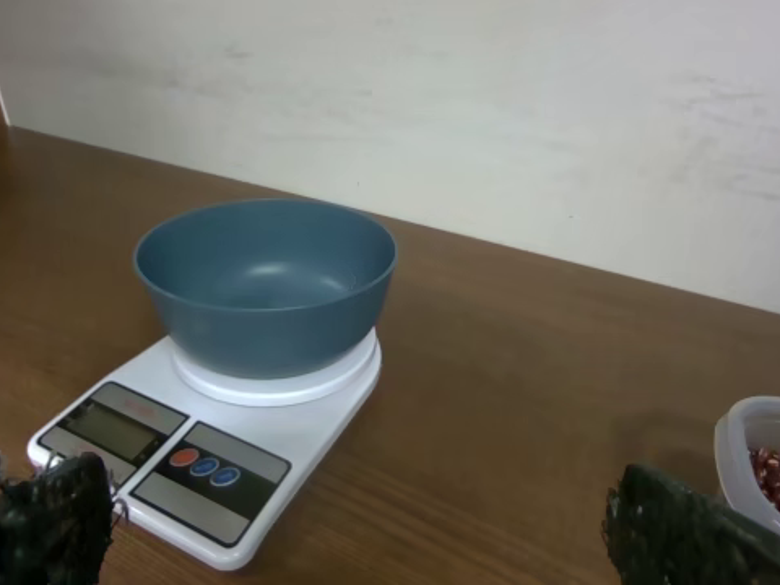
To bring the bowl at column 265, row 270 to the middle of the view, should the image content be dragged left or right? Right.
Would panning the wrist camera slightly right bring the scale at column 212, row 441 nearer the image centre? No.
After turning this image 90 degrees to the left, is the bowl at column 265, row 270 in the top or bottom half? Bottom.
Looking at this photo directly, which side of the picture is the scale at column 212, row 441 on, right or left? Left.
